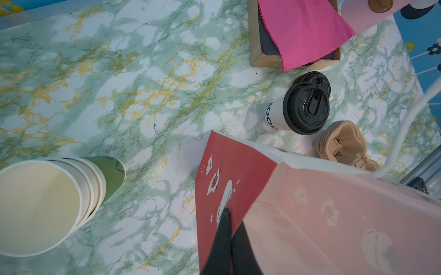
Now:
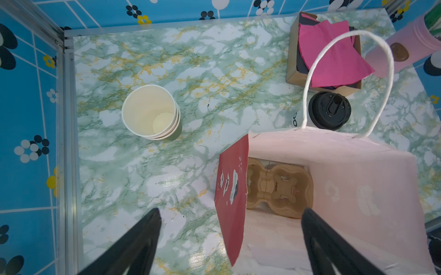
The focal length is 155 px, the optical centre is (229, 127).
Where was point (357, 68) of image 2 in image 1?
[335, 31]
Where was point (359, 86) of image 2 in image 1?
[338, 56]
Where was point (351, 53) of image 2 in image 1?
[326, 10]
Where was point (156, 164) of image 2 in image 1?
[103, 224]
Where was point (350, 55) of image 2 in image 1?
[325, 14]
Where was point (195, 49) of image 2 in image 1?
[113, 44]
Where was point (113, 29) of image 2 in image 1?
out of view
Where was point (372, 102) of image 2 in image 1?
[351, 67]
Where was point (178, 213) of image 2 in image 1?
[150, 268]
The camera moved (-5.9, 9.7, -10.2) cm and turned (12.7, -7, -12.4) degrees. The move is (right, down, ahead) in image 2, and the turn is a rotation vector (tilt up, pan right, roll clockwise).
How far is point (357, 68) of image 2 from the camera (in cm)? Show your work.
Same point in image 1: (335, 31)
Lens distortion: small, but non-square pixels can throw off triangulation
Depth ≈ 46.6 cm
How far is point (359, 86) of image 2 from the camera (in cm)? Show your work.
Same point in image 1: (338, 56)
Lens distortion: small, but non-square pixels can throw off triangulation
Depth ≈ 45.6 cm
